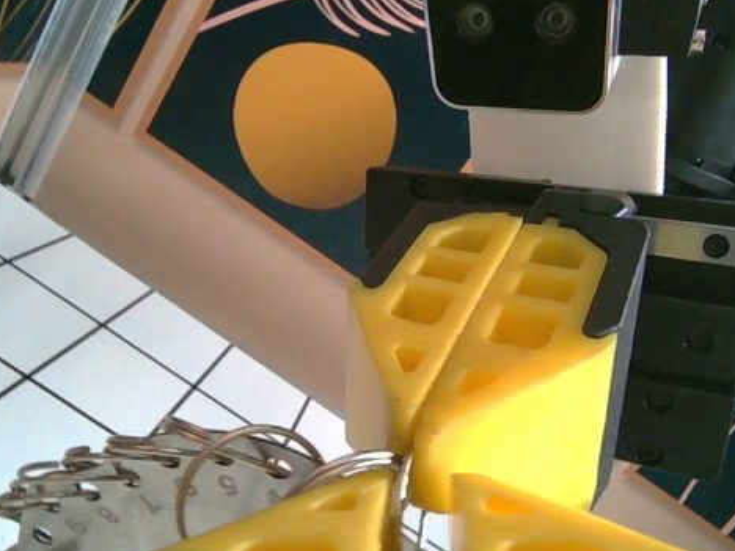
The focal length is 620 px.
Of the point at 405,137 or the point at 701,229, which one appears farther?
the point at 405,137

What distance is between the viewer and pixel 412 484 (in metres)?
0.09

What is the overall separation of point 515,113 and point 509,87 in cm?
1.7

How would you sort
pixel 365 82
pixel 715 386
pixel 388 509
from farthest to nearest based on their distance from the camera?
pixel 365 82 > pixel 715 386 > pixel 388 509

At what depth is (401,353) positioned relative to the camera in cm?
10.5

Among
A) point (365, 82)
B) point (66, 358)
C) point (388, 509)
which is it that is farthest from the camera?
point (365, 82)

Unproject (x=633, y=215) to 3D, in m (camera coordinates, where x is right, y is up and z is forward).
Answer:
(0.063, 0.014, 0.142)

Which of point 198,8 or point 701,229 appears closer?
point 701,229

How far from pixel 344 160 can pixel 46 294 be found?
1.037ft

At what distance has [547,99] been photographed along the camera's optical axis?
14.4 cm

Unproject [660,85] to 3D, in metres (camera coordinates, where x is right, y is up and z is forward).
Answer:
(0.070, 0.045, 0.142)

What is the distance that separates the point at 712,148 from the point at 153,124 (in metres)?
0.63

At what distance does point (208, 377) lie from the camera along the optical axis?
61.0 centimetres

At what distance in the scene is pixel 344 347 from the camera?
74.5 cm

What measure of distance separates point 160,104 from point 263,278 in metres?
0.22

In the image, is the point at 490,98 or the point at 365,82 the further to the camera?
the point at 365,82

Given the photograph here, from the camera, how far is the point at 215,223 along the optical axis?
72.6cm

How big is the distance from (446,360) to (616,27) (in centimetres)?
8.5

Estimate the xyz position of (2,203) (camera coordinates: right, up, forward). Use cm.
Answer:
(-36.2, 7.2, 64.1)

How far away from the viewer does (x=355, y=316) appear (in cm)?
11.6

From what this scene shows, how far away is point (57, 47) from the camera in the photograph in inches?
26.03

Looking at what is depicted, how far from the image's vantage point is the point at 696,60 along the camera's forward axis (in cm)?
19.1
